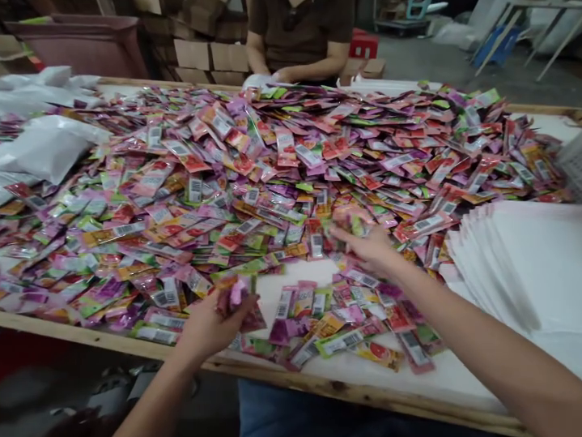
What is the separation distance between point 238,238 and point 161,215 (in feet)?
0.46

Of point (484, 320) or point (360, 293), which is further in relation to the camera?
point (360, 293)

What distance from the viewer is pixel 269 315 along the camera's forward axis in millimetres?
418

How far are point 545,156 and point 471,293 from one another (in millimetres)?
438

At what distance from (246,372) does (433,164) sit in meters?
0.57

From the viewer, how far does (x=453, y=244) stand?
1.471 feet

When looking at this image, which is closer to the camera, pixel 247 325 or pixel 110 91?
pixel 247 325

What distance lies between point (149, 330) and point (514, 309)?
55.3cm

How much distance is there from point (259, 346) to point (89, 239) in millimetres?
349

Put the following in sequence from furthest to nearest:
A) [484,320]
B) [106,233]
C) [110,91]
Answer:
[110,91] → [106,233] → [484,320]

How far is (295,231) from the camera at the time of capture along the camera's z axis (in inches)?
20.00

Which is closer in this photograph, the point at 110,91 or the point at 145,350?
the point at 145,350

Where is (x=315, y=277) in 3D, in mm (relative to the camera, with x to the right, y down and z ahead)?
(46, 143, 456)

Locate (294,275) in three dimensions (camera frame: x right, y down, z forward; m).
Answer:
(0.008, 0.139, 0.463)

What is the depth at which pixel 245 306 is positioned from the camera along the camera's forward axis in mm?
328

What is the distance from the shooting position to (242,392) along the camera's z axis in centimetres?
42.1

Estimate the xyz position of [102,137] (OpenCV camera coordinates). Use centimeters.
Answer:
(-44.6, -25.3, 64.8)

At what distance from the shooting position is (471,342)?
0.778 ft

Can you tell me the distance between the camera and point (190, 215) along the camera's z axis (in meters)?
0.46

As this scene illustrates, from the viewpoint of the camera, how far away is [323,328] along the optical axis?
371 millimetres

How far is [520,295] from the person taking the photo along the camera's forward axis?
34.5 cm

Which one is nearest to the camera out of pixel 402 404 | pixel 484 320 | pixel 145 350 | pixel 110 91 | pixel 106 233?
pixel 484 320

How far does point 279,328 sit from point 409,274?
0.755ft
